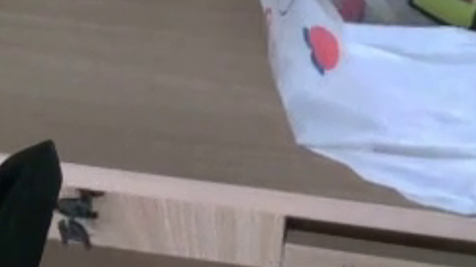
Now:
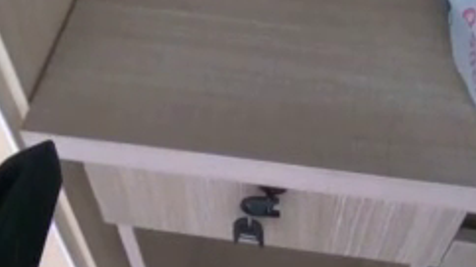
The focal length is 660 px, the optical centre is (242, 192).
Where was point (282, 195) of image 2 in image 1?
[99, 197]
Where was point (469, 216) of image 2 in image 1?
[289, 219]
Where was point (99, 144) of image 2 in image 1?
out of view
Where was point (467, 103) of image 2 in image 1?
[280, 104]
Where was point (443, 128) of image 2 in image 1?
[250, 129]
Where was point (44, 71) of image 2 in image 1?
out of view
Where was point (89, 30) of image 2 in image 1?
out of view
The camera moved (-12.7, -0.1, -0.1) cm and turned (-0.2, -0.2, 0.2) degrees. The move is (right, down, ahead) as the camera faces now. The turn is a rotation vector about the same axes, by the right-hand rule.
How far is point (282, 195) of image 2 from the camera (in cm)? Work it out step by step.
Same point in image 1: (99, 197)
Lens distortion: small
Without the rotation = (99, 197) rotated by (0.2, 0.2, -0.2) degrees = (101, 195)
Shift in x = 101 − 282 = -181 px
Pixels from centre = 101 − 242 = -141 px
Depth = (focal length × move right − pixels from centre × move ahead) / shift = (660 × (-12.7) − (-141) × (-0.1)) / (-181) = (-8382 − 14.1) / (-181) = -8396.1 / (-181) = 46.4 cm
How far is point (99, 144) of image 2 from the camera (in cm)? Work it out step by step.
Same point in image 1: out of view, so can't triangulate
Depth ≈ 43.4 cm
